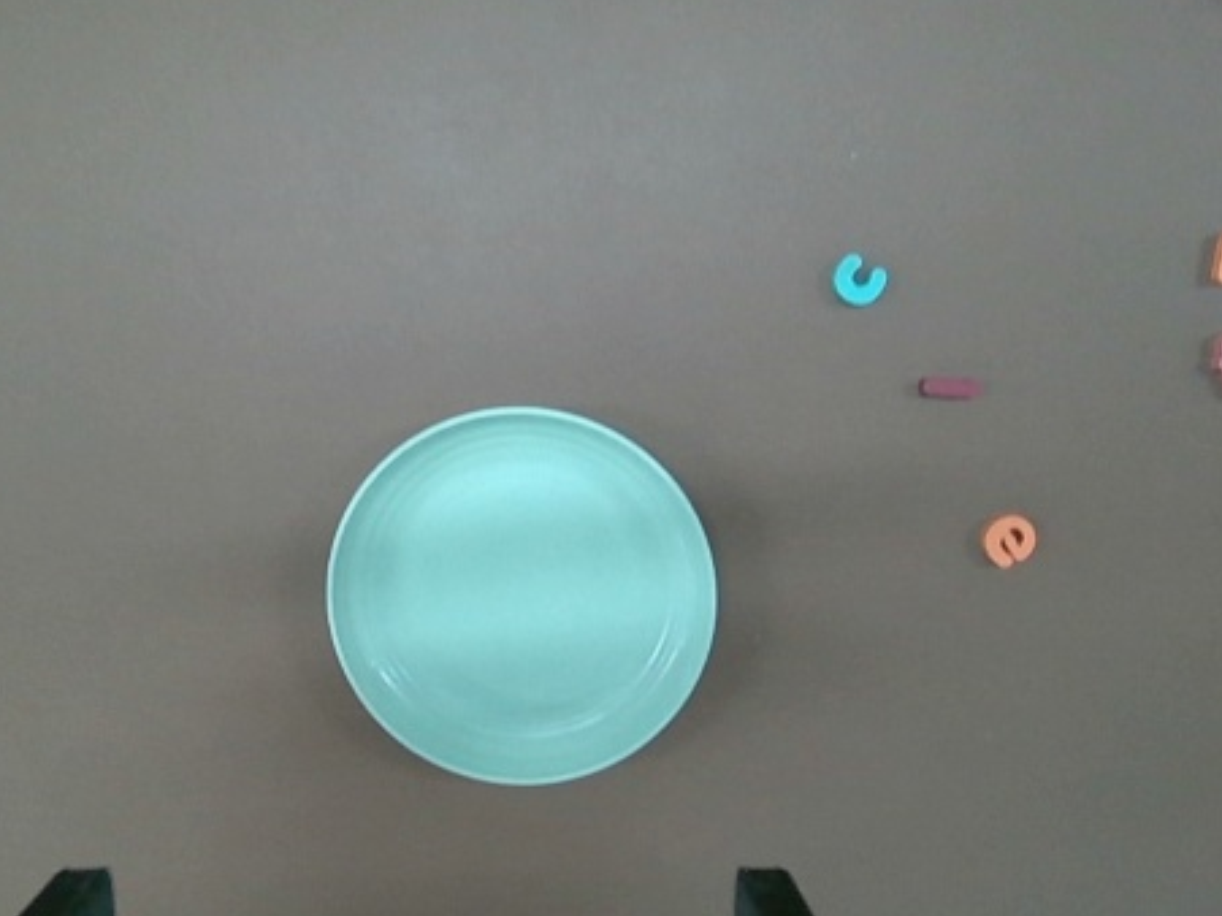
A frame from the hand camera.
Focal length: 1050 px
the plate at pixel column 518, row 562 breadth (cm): 19.5
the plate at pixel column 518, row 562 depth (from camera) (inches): 21.5
